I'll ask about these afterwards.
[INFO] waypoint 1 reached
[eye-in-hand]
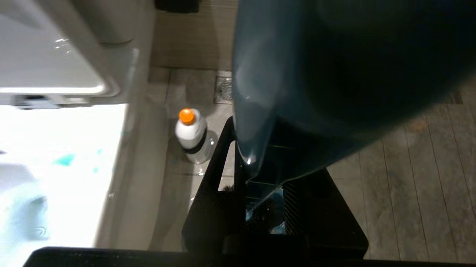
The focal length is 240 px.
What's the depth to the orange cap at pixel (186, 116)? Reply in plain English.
The z-distance from the camera to the orange cap at pixel (186, 116) is 0.482 metres.
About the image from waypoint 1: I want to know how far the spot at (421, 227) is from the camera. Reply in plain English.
From where the picture was taken, the spot at (421, 227) is about 0.676 metres away.
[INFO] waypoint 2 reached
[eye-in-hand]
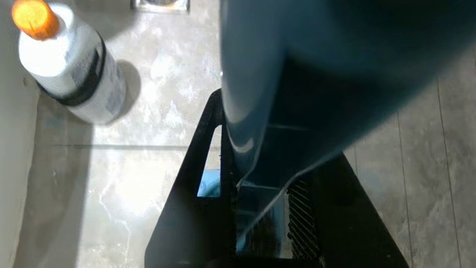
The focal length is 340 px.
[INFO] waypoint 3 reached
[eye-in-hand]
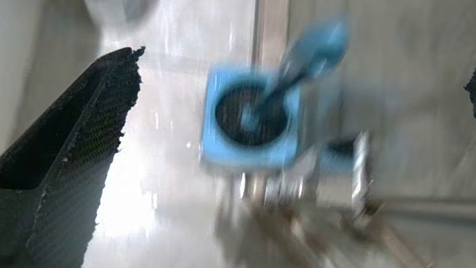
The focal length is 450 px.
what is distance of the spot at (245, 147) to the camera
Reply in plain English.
The spot at (245, 147) appears at a camera distance of 0.483 metres.
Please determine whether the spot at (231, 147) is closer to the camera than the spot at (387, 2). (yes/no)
yes
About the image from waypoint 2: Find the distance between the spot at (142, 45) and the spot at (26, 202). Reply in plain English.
Between the spot at (142, 45) and the spot at (26, 202), the distance is 0.299 metres.
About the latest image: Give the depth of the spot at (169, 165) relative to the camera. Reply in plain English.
The spot at (169, 165) sits 0.641 metres from the camera.
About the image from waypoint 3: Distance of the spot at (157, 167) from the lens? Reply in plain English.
The spot at (157, 167) has a depth from the camera of 0.639 metres.
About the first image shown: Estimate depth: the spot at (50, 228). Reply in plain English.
Seen from the camera, the spot at (50, 228) lies at a depth of 0.450 metres.
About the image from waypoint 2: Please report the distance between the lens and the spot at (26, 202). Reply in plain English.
Seen from the camera, the spot at (26, 202) lies at a depth of 0.490 metres.
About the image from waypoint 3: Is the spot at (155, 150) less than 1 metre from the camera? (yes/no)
yes
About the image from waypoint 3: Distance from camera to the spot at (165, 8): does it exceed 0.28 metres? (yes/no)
yes
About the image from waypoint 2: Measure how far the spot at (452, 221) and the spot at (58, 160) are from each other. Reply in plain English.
The real-world distance between the spot at (452, 221) and the spot at (58, 160) is approximately 0.635 metres.
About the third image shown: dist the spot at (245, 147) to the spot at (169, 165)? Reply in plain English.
The distance from the spot at (245, 147) to the spot at (169, 165) is 0.192 metres.
